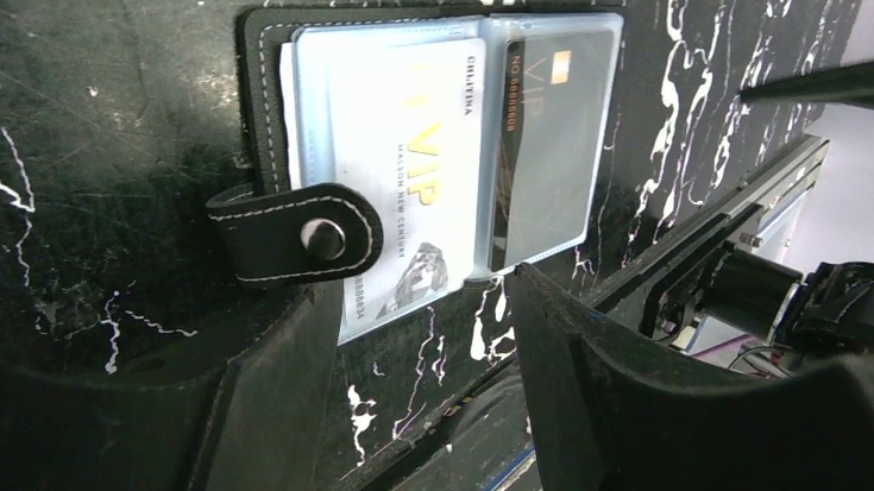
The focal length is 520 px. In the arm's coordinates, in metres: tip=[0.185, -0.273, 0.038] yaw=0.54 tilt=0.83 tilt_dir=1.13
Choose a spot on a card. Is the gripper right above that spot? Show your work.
Card: pixel (408, 89)
Where the gripper would land: (390, 251)
Error right in the image ≈ 0.006 m
Error up in the image ≈ 0.050 m
Image right, in the arm's axes = (cos(yaw), sin(yaw)) = (cos(0.54), sin(0.54)) = (0.858, 0.514)
Image up, in the arm's axes = (-sin(yaw), cos(yaw)) = (-0.514, 0.858)
Move = error right × image right + error up × image up = 0.006 × (0.858, 0.514) + 0.050 × (-0.514, 0.858) = (-0.021, 0.046) m
New position = tip + move = (0.185, -0.273) + (-0.021, 0.046) = (0.164, -0.227) m
Length of the move = √((-0.021)² + 0.046²) = 0.051 m
Lined up (within 0.02 m)? 0.051 ≥ 0.02, so no
